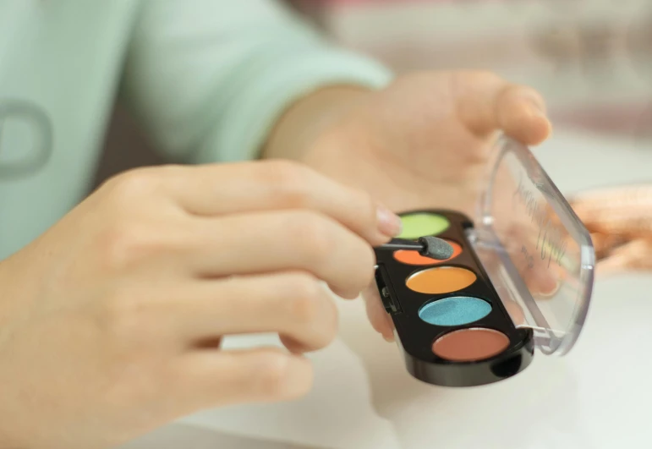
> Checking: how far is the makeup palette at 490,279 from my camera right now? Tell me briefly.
The makeup palette at 490,279 has a depth from the camera of 11.5 in.
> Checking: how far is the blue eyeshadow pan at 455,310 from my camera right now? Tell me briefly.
The blue eyeshadow pan at 455,310 has a depth from the camera of 10.8 in.
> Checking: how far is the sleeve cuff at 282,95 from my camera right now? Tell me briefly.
The sleeve cuff at 282,95 has a depth from the camera of 16.7 in.
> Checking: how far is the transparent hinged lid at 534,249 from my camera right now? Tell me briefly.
The transparent hinged lid at 534,249 has a depth from the camera of 11.4 in.
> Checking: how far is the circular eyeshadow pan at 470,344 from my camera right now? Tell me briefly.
The circular eyeshadow pan at 470,344 has a depth from the camera of 10.2 in.
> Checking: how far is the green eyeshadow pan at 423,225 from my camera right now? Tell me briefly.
The green eyeshadow pan at 423,225 has a depth from the camera of 12.6 in.
